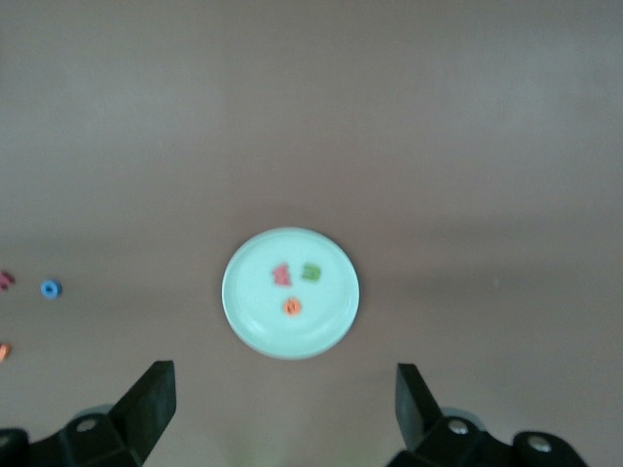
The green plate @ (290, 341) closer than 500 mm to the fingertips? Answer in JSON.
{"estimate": true}
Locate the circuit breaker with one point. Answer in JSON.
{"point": null}
